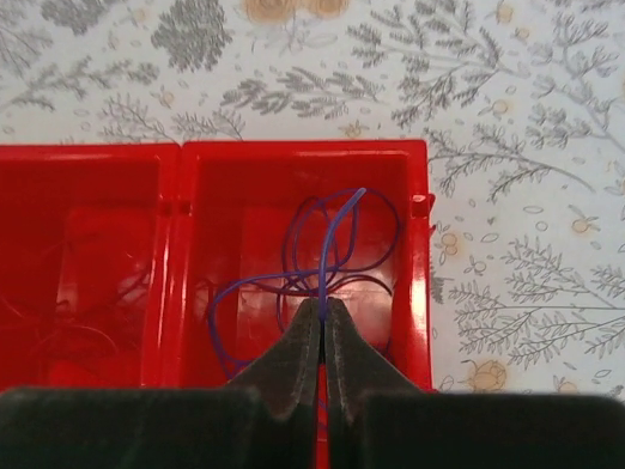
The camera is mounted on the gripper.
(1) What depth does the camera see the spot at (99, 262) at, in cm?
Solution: 30.8
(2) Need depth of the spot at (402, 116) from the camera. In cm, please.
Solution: 30.6
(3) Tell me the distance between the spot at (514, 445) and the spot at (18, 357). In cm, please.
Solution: 30.5
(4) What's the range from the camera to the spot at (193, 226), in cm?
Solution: 22.6
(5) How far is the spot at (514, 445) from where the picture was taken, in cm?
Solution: 3.1
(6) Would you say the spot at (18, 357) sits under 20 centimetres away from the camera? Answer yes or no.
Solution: no
